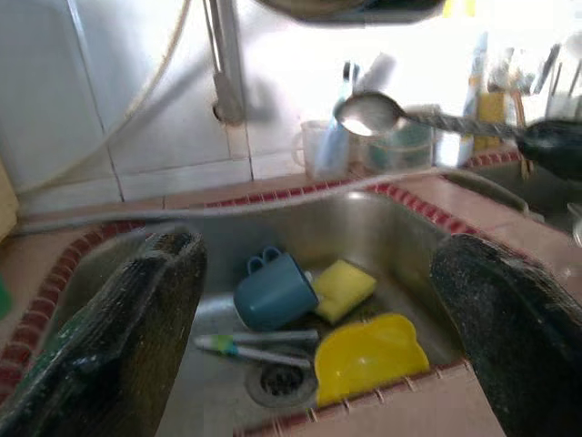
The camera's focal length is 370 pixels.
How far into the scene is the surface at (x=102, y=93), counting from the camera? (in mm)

466 millimeters.

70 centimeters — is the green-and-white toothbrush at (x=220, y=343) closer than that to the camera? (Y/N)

Y.

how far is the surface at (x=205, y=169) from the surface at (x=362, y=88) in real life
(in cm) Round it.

27 centimeters.

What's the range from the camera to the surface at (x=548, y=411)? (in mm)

62 millimeters.

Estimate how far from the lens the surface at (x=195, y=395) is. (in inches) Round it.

16 inches.

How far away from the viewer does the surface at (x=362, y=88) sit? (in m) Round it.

0.57 meters.

